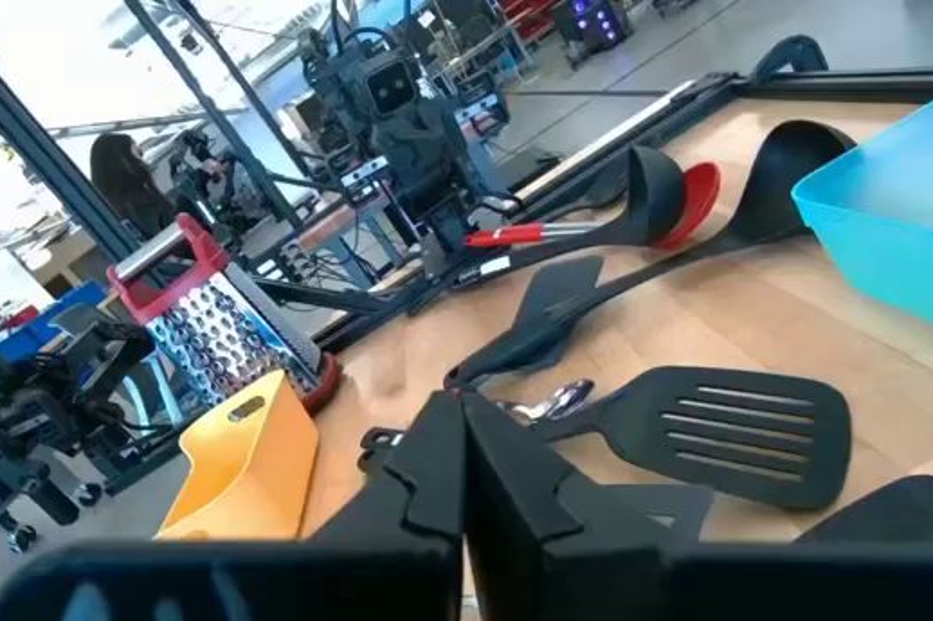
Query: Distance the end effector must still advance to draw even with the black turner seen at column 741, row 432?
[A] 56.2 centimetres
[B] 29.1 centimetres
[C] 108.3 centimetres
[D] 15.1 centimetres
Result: [D]
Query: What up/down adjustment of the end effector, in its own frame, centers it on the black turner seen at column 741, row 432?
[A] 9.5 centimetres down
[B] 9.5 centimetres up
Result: [A]
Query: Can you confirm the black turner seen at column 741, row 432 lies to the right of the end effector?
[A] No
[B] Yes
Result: [B]
